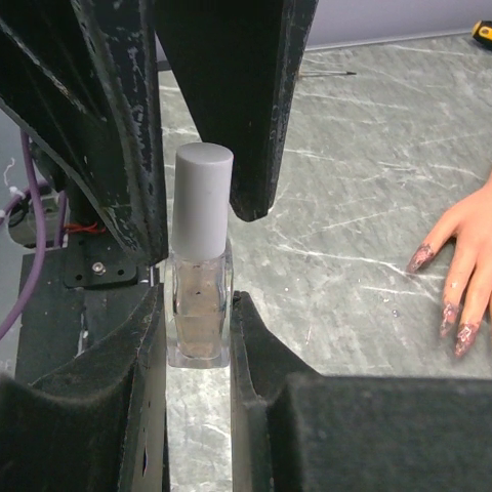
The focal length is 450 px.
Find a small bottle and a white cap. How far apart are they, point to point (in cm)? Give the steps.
Small bottle: at (201, 260), depth ≈ 12.4 cm
White cap: at (204, 159), depth ≈ 11.2 cm
Gap in the image plane ≈ 2.6 cm
Depth gap = 12.4 - 11.2 = 1.2 cm
Distance = √(gap in the image plane² + depth gap²) = √(2.6² + 1.2²) = 2.9 cm
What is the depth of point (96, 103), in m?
0.100
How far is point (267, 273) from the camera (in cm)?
42.5
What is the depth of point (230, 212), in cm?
46.7
